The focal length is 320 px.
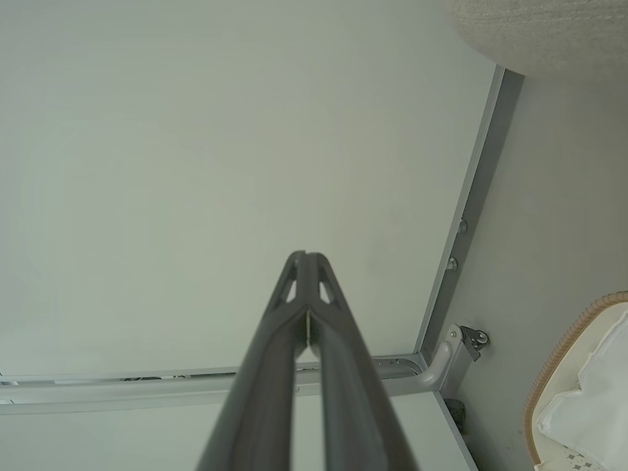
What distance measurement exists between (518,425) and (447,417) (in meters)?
0.157

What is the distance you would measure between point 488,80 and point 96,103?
2.295 ft

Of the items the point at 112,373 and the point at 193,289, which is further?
the point at 112,373

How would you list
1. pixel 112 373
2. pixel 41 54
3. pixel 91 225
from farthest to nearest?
pixel 112 373 → pixel 91 225 → pixel 41 54

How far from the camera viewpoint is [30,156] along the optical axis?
0.541 meters

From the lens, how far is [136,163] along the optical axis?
0.578 metres

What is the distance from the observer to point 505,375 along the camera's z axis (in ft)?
2.272

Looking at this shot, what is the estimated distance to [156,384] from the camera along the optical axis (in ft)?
2.645

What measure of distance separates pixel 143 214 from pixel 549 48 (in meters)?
0.657

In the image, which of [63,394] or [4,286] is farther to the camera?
[63,394]

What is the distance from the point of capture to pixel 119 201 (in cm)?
60.8

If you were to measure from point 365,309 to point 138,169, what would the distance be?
61.9 cm

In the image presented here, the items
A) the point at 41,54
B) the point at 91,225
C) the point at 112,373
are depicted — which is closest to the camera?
the point at 41,54

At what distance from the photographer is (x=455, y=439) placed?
2.373 ft

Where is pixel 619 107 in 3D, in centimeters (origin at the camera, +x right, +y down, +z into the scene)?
(43.0, -18.0, 45.3)

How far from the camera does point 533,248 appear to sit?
615 mm

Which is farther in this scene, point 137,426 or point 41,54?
point 137,426

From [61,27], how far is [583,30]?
650 millimetres

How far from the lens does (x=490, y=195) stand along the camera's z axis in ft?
2.396

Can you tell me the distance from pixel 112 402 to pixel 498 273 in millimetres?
963

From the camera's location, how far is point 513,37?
0.787 ft

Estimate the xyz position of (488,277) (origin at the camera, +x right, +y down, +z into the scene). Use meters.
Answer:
(0.395, 0.096, 0.744)

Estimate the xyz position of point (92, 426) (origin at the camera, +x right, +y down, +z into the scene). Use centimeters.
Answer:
(-51.9, 45.0, 70.7)
